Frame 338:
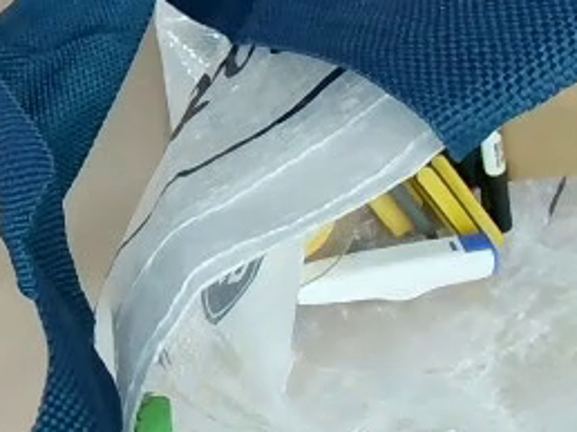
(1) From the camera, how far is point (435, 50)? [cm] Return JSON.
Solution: {"estimate_cm": 11.0}
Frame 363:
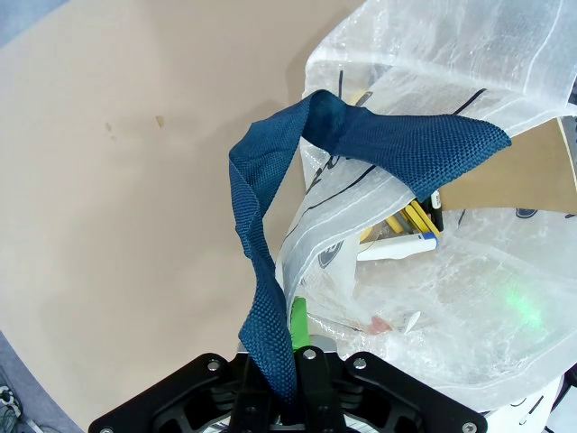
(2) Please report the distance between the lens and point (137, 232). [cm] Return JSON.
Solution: {"estimate_cm": 33.9}
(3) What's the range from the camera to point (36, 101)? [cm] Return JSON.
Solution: {"estimate_cm": 27.0}
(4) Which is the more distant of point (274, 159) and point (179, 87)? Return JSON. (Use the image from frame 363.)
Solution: {"estimate": "point (179, 87)"}
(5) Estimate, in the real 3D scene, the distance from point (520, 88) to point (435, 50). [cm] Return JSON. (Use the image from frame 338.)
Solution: {"estimate_cm": 1.3}
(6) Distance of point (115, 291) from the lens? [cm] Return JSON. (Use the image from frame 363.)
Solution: {"estimate_cm": 34.9}
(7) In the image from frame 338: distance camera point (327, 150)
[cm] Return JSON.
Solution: {"estimate_cm": 11.8}
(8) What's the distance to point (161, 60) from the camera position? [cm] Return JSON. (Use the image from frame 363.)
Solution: {"estimate_cm": 29.5}
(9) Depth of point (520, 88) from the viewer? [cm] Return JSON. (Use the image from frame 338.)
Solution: {"estimate_cm": 10.3}
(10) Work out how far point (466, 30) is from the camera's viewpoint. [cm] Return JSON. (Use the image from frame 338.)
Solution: {"estimate_cm": 10.9}
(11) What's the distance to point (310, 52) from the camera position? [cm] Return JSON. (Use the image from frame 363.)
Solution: {"estimate_cm": 31.9}
